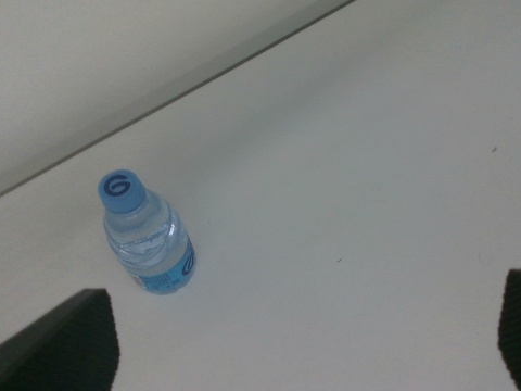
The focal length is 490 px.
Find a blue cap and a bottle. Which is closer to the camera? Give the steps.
Blue cap: pixel (119, 189), depth ~ 37.6 cm
Bottle: pixel (149, 240), depth ~ 41.8 cm
Comparison: 37.6 < 41.8
Closer to the camera: blue cap
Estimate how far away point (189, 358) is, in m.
0.468
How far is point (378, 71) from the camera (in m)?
0.638
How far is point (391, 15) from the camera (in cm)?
68.4
